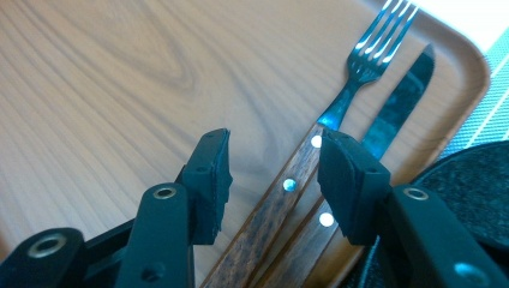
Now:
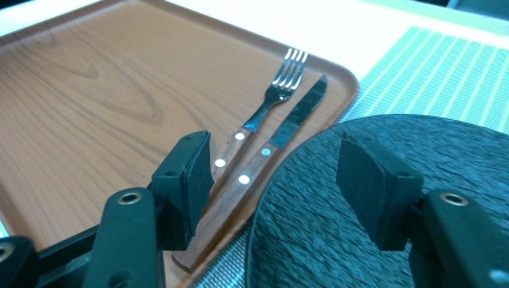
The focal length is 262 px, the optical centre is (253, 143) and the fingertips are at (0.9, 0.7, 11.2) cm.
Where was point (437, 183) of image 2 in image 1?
out of view
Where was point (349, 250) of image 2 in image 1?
out of view
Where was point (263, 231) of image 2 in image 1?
out of view
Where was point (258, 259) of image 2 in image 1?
out of view
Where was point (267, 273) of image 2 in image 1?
out of view
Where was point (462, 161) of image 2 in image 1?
out of view
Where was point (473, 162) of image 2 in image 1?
out of view
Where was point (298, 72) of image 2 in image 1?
[397, 36]
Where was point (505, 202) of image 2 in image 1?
out of view
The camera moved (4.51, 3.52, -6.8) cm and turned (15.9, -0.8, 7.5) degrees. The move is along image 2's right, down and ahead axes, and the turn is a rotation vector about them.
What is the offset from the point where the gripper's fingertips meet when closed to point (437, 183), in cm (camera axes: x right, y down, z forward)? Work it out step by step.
In image 1: out of view, so can't triangulate
Depth by eye ≈ 16.2 cm
Right of the camera = (x - centre x) · depth / focal length = (437 - 253) · 16.2 / 262 = 11.4 cm
Down from the camera = (y - centre y) · depth / focal length = (183 - 143) · 16.2 / 262 = 2.5 cm
Offset = (right, down, depth) - fingertips = (11.4, 2.5, 16.2) - (0.9, 0.7, 11.2) = (10.5, 1.8, 5.0) cm
Between the fingers? no
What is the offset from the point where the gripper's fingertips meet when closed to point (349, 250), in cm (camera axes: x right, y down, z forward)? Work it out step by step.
In image 1: out of view, so can't triangulate
Depth by eye ≈ 13.9 cm
Right of the camera = (x - centre x) · depth / focal length = (349 - 253) · 13.9 / 262 = 5.1 cm
Down from the camera = (y - centre y) · depth / focal length = (250 - 143) · 13.9 / 262 = 5.7 cm
Offset = (right, down, depth) - fingertips = (5.1, 5.7, 13.9) - (0.9, 0.7, 11.2) = (4.2, 5.0, 2.7) cm
Between the fingers? no
